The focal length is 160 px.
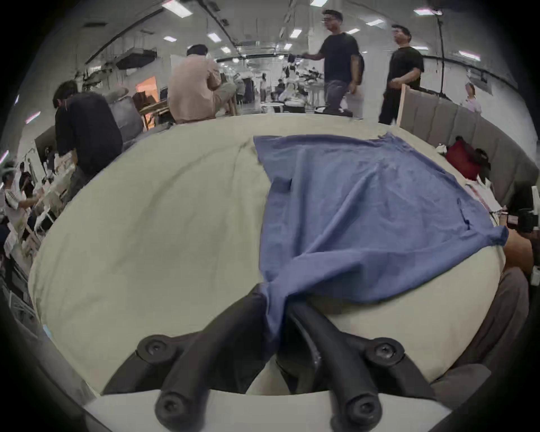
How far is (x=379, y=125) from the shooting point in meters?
0.762

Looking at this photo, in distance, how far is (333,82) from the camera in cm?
198.2

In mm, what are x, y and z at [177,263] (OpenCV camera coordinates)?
(-103, 52, 153)

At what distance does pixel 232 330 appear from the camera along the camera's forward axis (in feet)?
0.199

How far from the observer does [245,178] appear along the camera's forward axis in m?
0.270

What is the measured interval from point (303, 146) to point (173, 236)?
1.116 ft

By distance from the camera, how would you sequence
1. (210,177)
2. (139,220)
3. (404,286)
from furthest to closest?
(210,177)
(139,220)
(404,286)

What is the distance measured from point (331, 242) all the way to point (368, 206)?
0.094 m

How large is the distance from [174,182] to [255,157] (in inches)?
7.01

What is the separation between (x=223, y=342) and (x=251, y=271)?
0.096 metres

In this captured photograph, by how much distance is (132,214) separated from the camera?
21.6cm

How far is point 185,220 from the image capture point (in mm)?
200

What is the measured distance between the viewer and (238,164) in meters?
0.312

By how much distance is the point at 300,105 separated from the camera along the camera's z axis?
9.722 ft

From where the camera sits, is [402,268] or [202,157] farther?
[202,157]

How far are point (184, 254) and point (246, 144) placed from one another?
33.7 cm

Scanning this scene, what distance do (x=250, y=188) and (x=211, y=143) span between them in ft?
0.971

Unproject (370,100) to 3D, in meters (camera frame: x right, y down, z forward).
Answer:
(1.872, -2.185, 2.094)

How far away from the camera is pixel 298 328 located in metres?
0.068

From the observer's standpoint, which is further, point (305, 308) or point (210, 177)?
point (210, 177)

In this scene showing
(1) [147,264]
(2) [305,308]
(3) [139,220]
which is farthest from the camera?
(3) [139,220]

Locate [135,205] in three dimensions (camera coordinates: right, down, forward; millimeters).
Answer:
(-257, -22, 234)

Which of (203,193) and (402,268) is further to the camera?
(203,193)
